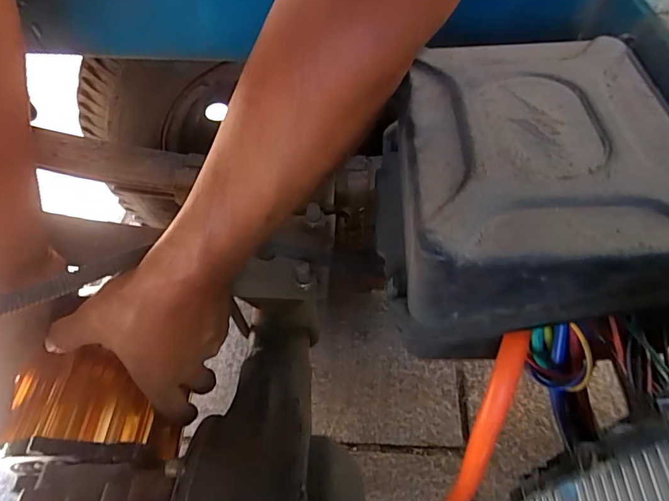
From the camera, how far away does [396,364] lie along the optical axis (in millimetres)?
681

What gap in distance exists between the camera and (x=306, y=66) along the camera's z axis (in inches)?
7.70

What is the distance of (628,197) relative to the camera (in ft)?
0.528

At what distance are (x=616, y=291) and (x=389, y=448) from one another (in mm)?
518

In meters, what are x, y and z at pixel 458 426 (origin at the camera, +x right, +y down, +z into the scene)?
(0.176, 0.249, 0.618)

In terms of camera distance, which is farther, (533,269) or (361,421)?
(361,421)

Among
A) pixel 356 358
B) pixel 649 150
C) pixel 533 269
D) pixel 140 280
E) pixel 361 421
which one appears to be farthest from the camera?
pixel 356 358

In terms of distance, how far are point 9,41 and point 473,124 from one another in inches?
10.60

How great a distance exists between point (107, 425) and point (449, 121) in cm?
32.1

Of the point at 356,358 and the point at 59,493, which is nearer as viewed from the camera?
the point at 59,493

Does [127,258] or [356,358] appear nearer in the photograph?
[127,258]

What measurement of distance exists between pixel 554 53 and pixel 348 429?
535mm

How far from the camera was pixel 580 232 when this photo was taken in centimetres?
15.7

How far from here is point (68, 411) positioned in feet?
1.078

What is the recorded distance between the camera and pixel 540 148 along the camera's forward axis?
0.604 feet

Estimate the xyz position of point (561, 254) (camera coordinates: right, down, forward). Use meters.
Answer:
(0.078, 0.002, 0.152)

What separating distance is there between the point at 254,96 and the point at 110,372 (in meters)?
0.259

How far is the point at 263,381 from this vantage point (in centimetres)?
37.7

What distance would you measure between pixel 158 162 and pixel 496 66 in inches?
13.64

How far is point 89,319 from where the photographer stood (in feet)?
1.067

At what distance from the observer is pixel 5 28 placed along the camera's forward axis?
26.6 centimetres

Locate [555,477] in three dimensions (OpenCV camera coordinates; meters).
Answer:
(0.079, 0.081, 0.154)

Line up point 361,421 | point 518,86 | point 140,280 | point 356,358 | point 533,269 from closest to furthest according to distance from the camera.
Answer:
point 533,269 → point 518,86 → point 140,280 → point 361,421 → point 356,358
